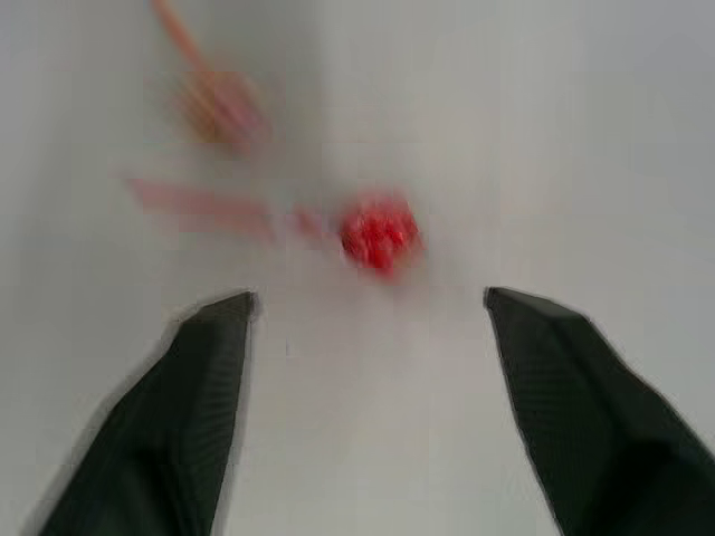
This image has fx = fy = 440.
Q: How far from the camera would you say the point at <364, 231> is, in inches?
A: Roughly 5 inches
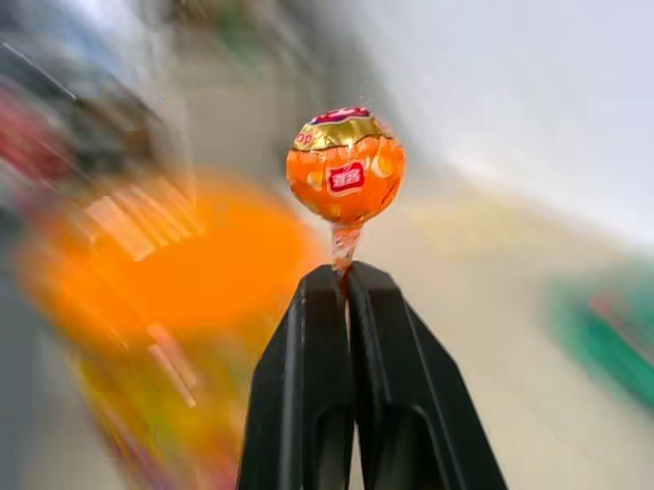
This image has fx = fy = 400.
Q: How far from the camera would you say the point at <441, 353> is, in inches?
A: Roughly 3 inches
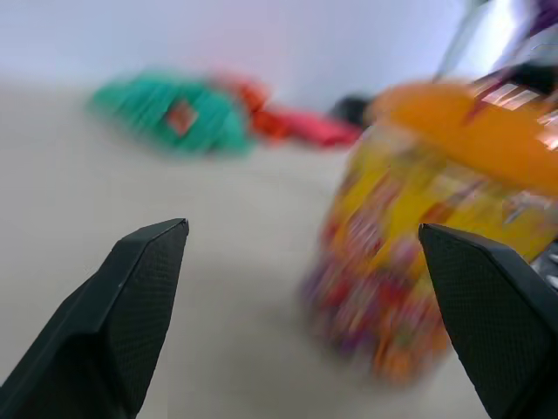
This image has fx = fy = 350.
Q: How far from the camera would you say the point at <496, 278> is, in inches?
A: Roughly 3 inches
